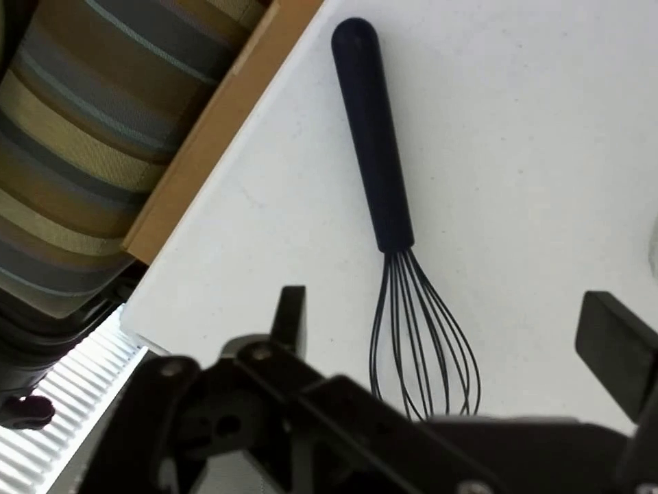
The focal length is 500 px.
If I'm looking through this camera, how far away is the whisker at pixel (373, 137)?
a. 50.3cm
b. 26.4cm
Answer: b
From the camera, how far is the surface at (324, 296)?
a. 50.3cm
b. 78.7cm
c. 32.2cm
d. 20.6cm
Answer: c
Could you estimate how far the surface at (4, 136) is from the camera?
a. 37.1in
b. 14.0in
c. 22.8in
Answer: b
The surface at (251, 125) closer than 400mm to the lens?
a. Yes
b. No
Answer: a
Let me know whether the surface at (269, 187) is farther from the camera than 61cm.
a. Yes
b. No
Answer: b
